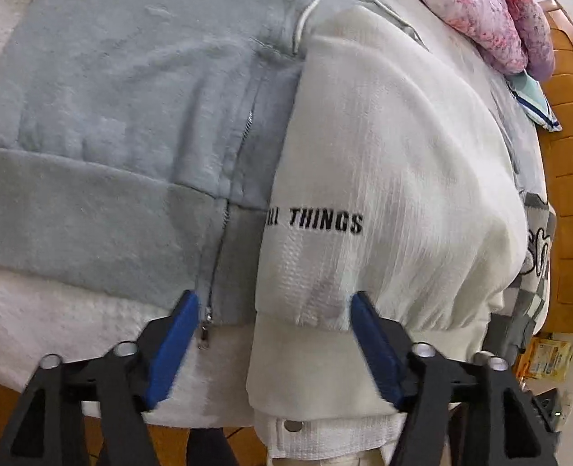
Operator: For the log: distance between the cream ribbed sweatshirt near (390, 158) and the grey zip hoodie near (129, 104)?
Robot: 16.3 cm
Operator: Tell me the distance between the camera and the grey zip hoodie near (129, 104).
Robot: 14.6 cm
Operator: At what distance from the camera does the cream ribbed sweatshirt near (390, 158) appear?
Robot: 13.2 cm
Operator: For this image, is the camera closer to point (321, 178) or not, when compared with point (201, 272)? True or false?
Robot: true
Operator: Between point (438, 226) and point (193, 425), how much farther out is the latter?
Robot: 3.0 cm
